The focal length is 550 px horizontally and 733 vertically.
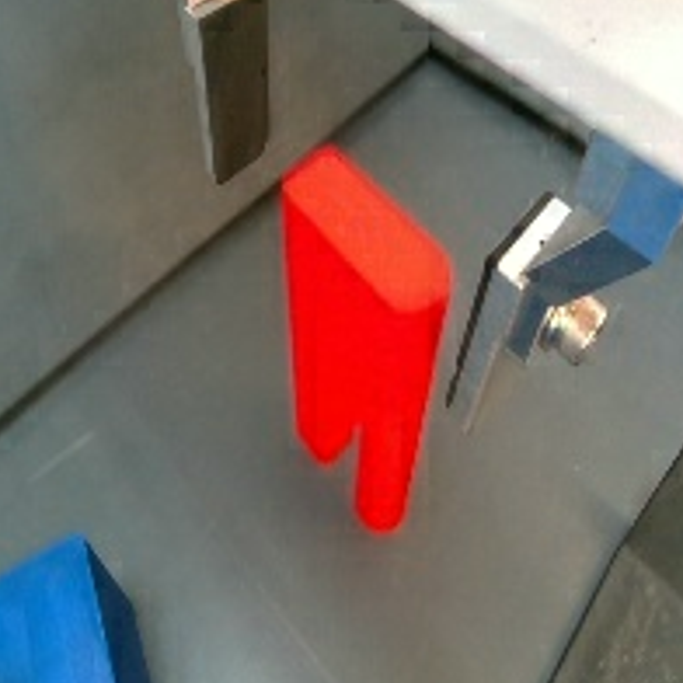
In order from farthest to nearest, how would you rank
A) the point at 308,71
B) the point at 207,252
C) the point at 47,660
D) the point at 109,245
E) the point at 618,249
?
the point at 308,71, the point at 207,252, the point at 109,245, the point at 47,660, the point at 618,249

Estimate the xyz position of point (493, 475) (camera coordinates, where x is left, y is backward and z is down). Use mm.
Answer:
(-62, -225, 41)

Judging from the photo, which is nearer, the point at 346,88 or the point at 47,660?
the point at 47,660

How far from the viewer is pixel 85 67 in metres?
0.238

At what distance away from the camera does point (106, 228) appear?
0.802 feet

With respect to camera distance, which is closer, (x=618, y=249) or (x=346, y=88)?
(x=618, y=249)

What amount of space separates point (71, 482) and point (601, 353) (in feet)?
0.775

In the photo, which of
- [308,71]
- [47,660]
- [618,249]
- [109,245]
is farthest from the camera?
[308,71]

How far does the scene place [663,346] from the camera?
258mm

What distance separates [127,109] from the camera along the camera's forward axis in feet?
0.815

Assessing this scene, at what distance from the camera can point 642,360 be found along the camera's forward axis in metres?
0.254

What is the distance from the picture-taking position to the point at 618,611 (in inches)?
7.64

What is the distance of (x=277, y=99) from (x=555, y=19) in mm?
240

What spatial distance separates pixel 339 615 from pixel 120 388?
0.123 meters

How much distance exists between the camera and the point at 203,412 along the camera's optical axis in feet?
0.771

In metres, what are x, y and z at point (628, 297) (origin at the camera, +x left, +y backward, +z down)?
(-0.138, -0.271, -0.015)

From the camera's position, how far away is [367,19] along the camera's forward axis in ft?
1.062

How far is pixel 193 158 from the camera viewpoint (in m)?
0.267

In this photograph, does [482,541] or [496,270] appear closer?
[496,270]

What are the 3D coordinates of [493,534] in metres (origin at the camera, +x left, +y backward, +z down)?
(-0.059, -0.213, 0.056)

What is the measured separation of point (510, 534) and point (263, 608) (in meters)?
0.097

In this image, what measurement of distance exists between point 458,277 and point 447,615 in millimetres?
126

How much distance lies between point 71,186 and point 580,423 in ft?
0.769
